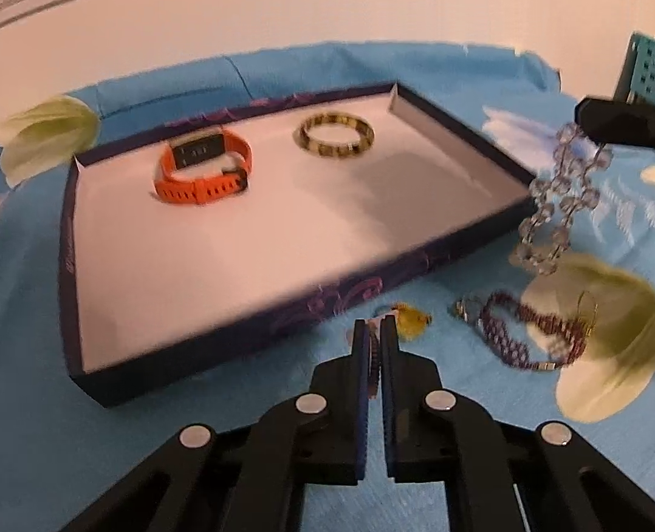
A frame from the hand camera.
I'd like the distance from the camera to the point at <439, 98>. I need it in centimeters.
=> 36.8
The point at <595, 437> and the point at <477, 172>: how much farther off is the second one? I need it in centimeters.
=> 13.8
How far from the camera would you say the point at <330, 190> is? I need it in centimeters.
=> 25.1
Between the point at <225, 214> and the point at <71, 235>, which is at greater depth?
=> point at <225, 214>
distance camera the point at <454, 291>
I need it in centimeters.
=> 20.0
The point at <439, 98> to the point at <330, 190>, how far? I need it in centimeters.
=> 21.2
